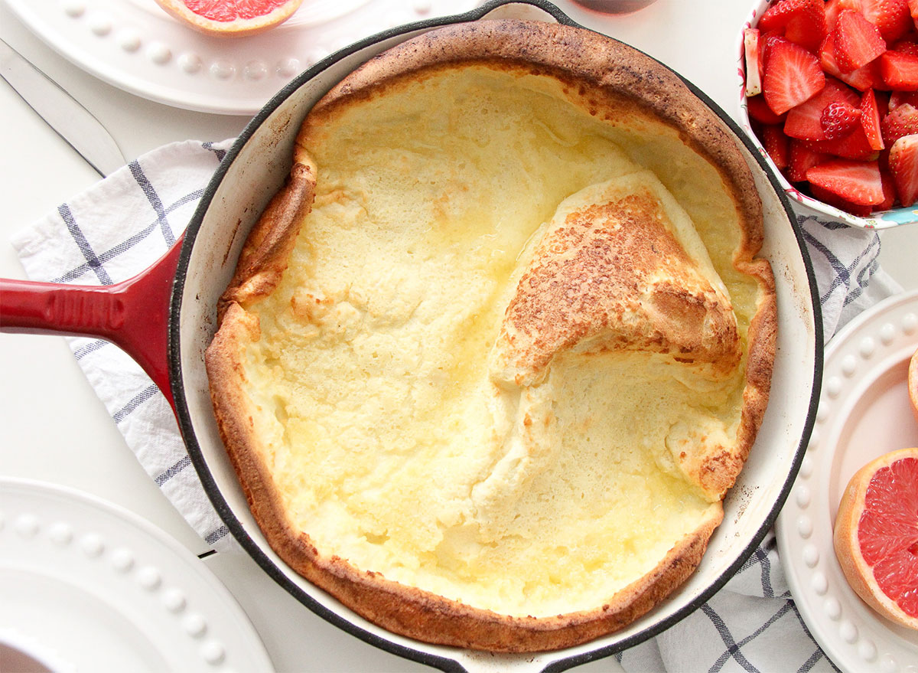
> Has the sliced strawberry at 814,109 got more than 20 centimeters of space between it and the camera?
yes
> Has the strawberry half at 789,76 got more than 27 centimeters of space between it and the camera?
yes
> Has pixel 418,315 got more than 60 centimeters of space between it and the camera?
no
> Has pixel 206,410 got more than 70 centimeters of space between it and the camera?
no
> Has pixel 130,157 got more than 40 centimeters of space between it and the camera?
yes
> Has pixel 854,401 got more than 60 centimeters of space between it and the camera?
no
